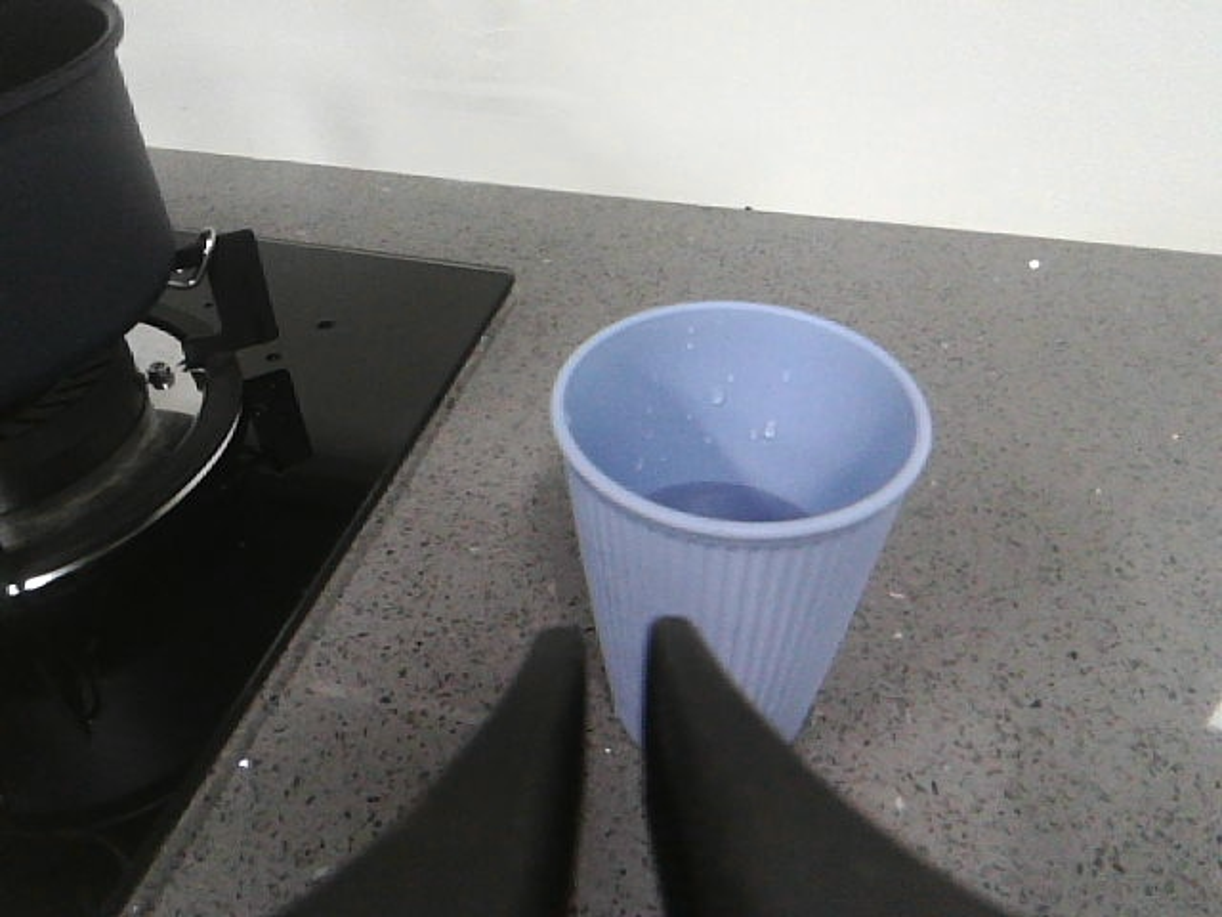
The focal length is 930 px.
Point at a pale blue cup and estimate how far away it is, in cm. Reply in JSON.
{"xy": [745, 497], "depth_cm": 26.1}
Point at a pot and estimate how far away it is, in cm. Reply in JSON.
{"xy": [67, 172], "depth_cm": 26.7}
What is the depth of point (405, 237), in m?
0.49
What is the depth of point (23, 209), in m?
0.26
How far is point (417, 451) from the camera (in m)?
0.36
